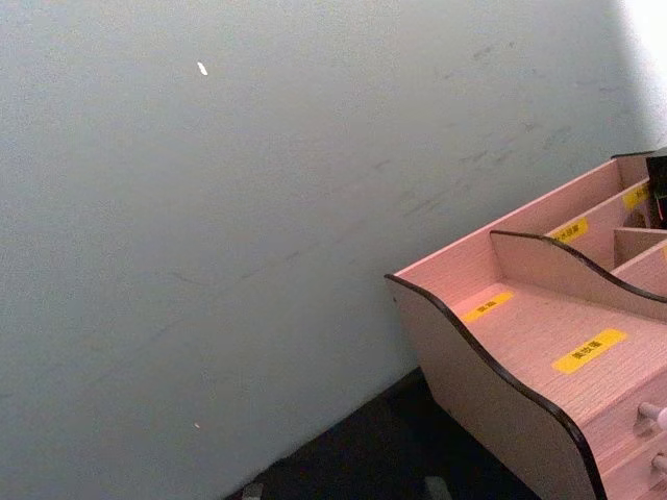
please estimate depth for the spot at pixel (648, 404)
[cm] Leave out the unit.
27.9
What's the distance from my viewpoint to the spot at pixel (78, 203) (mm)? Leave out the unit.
366
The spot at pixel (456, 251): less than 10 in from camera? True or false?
False
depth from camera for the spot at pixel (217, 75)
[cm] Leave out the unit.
38.9
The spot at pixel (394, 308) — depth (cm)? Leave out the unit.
48.9
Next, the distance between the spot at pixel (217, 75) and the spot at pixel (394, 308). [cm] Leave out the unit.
31.6
